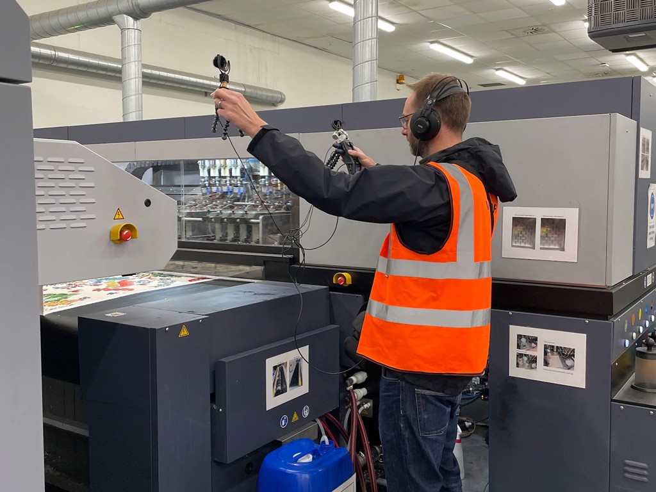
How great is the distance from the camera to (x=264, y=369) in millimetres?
1917

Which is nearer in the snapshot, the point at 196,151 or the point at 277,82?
the point at 196,151

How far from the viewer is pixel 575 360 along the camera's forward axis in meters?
1.92

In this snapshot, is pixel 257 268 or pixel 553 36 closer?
pixel 257 268

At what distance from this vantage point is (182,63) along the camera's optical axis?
7129 millimetres

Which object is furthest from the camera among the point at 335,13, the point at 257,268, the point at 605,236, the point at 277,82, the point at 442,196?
the point at 277,82

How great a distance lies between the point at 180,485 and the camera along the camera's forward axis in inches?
65.7

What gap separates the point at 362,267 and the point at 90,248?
1.16 metres

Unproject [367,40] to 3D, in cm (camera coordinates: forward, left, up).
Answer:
(412, -28, 145)

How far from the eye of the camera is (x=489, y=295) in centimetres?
164

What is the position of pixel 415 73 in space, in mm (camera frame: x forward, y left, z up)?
(10828, -1618, 3195)

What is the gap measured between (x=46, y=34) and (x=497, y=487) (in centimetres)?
524

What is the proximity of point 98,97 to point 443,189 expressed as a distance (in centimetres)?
566

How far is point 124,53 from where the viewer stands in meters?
5.16

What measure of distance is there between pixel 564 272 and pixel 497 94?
75 cm

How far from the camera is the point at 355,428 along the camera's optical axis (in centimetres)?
223

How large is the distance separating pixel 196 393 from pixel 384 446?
1.85ft

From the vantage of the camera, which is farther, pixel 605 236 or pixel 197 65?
pixel 197 65

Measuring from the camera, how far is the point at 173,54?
7.00m

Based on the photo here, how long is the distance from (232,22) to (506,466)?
7001mm

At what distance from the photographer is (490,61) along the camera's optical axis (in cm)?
959

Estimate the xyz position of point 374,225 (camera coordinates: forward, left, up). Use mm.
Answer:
(2322, -184, 80)

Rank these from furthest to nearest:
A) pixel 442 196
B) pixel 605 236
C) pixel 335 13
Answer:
pixel 335 13 → pixel 605 236 → pixel 442 196
